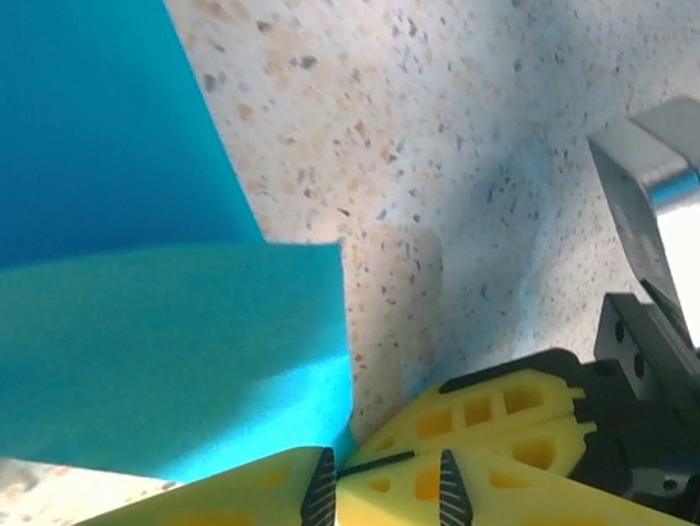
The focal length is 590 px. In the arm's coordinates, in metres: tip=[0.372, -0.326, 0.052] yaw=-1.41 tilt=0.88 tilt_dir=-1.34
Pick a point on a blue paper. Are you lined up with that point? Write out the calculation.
Blue paper: at (182, 364)
Where the gripper would land if lowered vertically: (247, 388)
Gap right in the picture ≈ -0.012 m
Gap up in the picture ≈ 0.012 m
Picture right, in the arm's axes = (cos(yaw), sin(yaw)) = (cos(-1.41), sin(-1.41)) = (0.160, -0.987)
Picture up, in the arm's axes = (-sin(yaw), cos(yaw)) = (0.987, 0.160)
Move = gap right × picture right + gap up × picture up = -0.012 × (0.160, -0.987) + 0.012 × (0.987, 0.160) = (0.010, 0.014) m
Target = tip + move = (0.372, -0.326) + (0.010, 0.014) = (0.382, -0.312) m
Length of the move = √(0.010² + 0.014²) = 0.017 m
Lined up (within 0.02 m)? 0.017 < 0.02, so yes
